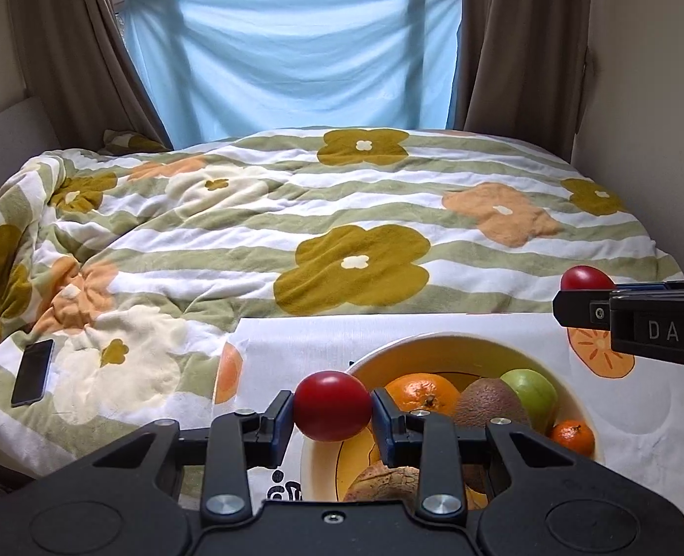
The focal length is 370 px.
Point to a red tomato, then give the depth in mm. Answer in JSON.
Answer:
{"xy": [334, 405], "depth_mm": 130}

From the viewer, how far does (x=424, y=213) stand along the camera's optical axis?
780 mm

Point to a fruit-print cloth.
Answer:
(644, 417)

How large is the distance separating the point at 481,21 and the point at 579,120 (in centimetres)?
54.7

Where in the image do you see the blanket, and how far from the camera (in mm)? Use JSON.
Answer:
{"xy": [290, 219], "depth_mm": 800}

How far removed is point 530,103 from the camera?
4.003 ft

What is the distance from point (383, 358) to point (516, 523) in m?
0.199

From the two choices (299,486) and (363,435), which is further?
(363,435)

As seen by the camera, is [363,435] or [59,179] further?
[59,179]

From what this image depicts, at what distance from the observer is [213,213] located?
2.653 feet

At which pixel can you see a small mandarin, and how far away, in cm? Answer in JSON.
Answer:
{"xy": [572, 437], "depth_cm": 17.9}

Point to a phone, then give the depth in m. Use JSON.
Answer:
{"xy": [32, 372], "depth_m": 0.463}

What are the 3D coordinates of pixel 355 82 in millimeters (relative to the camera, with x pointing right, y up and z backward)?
(58, 780, -1318)

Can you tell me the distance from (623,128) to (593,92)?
8.43 inches

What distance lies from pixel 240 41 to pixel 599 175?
1453 mm

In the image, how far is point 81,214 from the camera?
2.509 feet

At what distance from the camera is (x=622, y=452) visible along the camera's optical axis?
0.677 ft

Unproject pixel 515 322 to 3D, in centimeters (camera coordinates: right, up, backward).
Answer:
(16.3, -3.9, -31.7)

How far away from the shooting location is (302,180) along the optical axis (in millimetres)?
927

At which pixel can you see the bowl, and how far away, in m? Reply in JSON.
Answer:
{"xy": [439, 344], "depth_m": 0.257}

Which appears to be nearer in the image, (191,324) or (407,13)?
(191,324)

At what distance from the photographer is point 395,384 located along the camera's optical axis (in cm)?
21.3

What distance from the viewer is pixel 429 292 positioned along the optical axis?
0.576 metres
